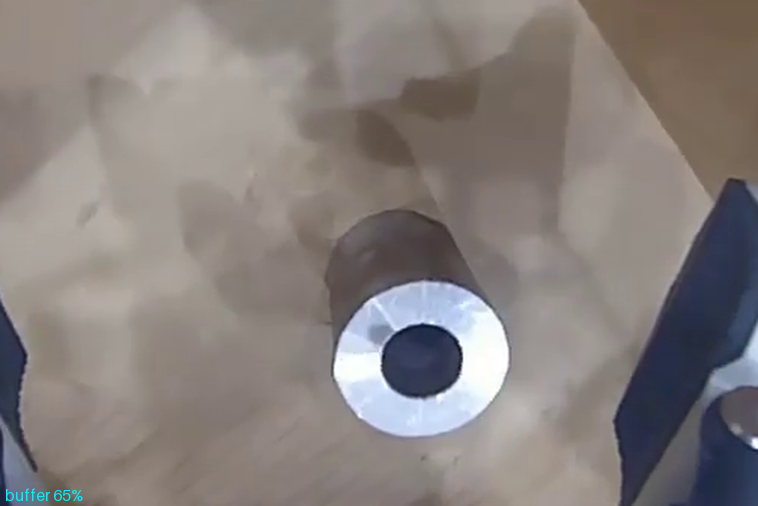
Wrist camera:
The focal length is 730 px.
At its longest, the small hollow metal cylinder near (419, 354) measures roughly 2 inches.
